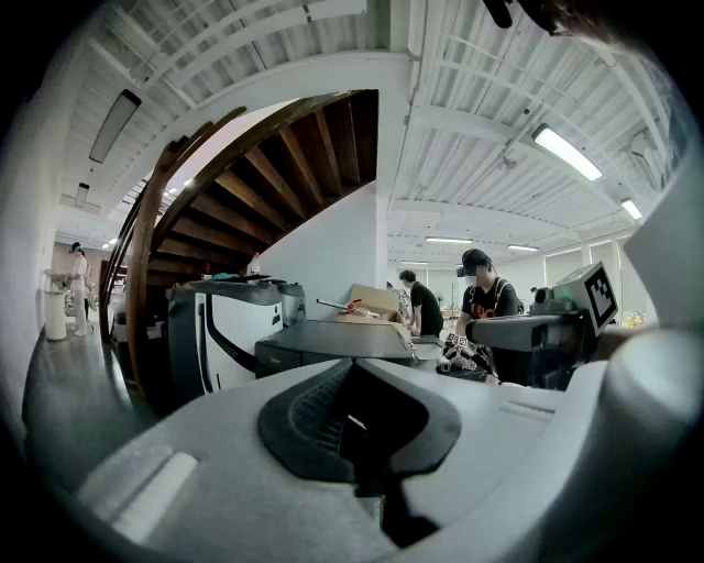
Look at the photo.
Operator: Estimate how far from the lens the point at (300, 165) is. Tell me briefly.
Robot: The depth of the point at (300, 165) is 1.3 metres.
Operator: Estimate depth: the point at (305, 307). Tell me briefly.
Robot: From the lens, the point at (305, 307) is about 1.9 metres away.
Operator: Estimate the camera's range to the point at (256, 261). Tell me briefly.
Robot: The point at (256, 261) lies at roughly 1.1 metres from the camera.
